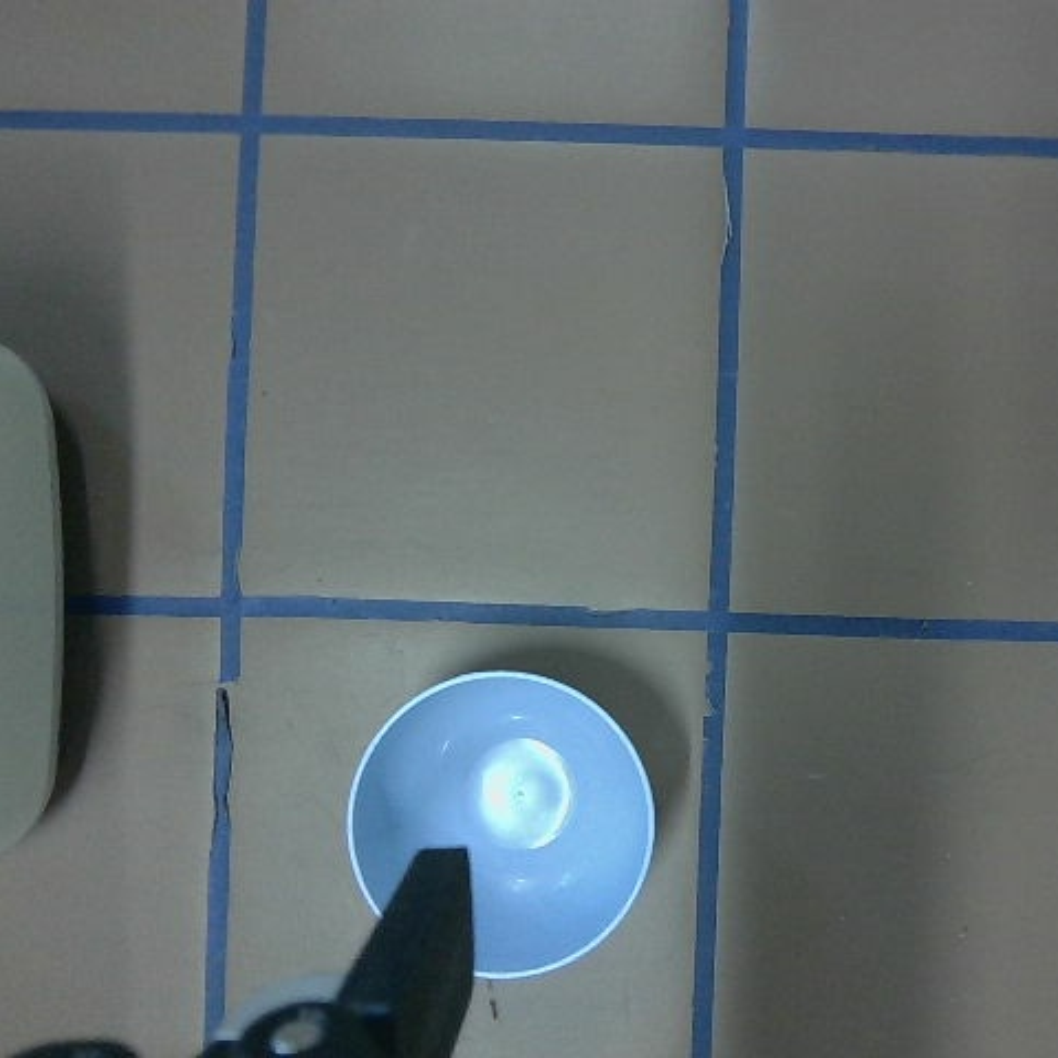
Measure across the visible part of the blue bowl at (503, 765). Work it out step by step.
Actual size ≈ 13.7 cm
Opposite edges: (375, 739), (634, 898)
Size in pixels = √((634 − 375)² + (898 − 739)²) = 304 px
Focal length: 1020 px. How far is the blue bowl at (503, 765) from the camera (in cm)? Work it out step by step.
Depth = focal length × actual size / size in pixels = 1020 × 13.7 / 304 = 46.0 cm
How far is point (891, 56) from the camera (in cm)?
50.5
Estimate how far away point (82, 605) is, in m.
0.51
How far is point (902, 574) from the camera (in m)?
0.50
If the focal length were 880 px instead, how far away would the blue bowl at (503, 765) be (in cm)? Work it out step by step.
Depth = focal length × actual size / size in pixels = 880 × 13.7 / 304 = 39.7 cm
